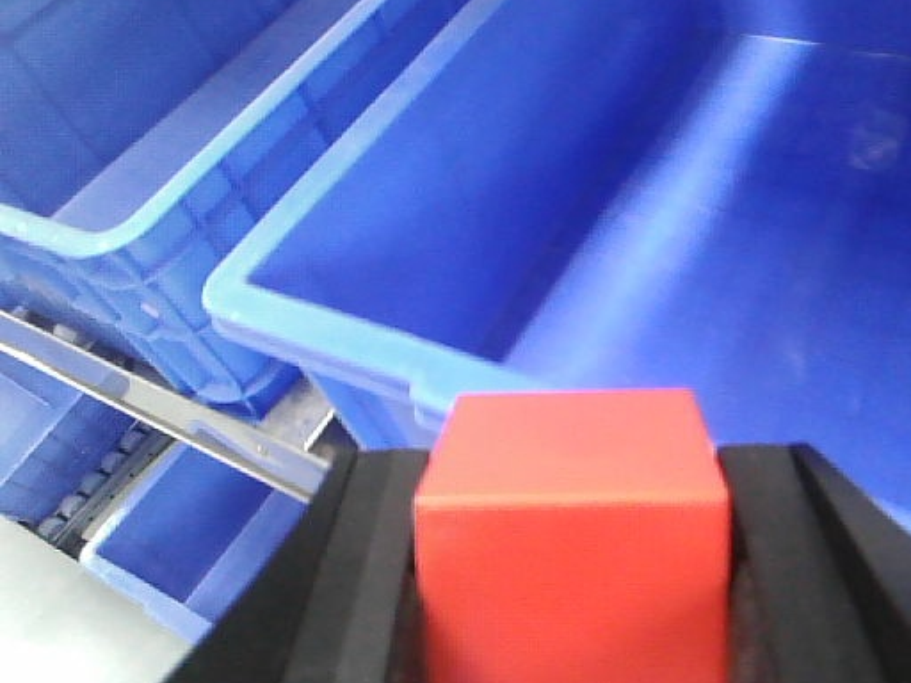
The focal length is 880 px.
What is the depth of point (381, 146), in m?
0.405
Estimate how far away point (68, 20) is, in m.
0.642
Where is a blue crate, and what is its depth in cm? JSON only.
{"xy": [337, 338], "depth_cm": 32.2}
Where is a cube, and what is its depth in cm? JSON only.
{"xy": [570, 475], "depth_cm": 9.8}
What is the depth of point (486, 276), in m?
0.507
